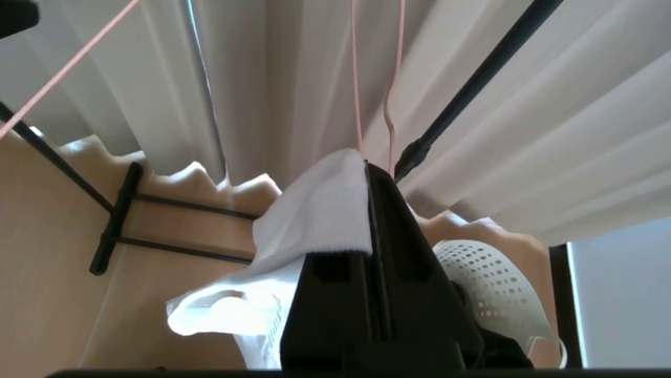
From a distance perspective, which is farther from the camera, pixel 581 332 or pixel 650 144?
pixel 581 332

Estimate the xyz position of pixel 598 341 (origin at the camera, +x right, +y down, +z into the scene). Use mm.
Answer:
(937, 533, 1162)

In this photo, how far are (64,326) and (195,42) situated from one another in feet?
3.149

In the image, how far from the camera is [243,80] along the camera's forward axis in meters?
0.743

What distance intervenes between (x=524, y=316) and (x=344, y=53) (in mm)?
950

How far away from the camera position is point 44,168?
3.925 feet

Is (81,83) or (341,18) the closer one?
(341,18)

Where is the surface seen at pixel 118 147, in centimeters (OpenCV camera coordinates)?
(-74.7, -14.7, 119.1)

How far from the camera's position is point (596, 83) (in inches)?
23.10

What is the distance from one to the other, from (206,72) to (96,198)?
1.994 ft

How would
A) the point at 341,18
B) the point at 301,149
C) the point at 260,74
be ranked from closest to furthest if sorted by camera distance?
the point at 341,18, the point at 260,74, the point at 301,149

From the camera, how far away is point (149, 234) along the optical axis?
3.855ft

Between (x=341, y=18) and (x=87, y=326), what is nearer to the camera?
(x=341, y=18)

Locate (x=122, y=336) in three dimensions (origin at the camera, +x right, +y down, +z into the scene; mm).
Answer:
(-642, 455, 1036)

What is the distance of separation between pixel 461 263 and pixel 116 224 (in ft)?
3.900

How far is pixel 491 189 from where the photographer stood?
41.20 inches

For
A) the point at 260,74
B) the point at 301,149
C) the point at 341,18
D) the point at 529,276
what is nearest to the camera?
the point at 341,18

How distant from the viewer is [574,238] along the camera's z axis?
1.269m

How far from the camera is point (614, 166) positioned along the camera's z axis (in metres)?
0.813

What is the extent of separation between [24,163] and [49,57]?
640 millimetres

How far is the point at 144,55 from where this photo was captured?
0.762 m

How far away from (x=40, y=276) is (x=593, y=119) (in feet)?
5.072

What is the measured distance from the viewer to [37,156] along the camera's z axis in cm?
121.0
